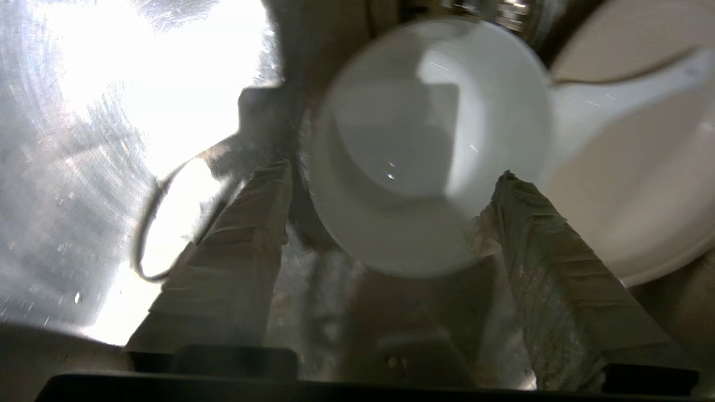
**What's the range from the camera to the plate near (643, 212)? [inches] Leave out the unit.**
10.3

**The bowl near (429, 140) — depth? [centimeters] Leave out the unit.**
20.5

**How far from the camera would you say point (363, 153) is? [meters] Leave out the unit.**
0.203

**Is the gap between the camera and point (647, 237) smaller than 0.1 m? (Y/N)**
N.

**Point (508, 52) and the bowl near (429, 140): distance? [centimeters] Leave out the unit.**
5.9

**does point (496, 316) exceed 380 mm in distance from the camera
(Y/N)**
N.

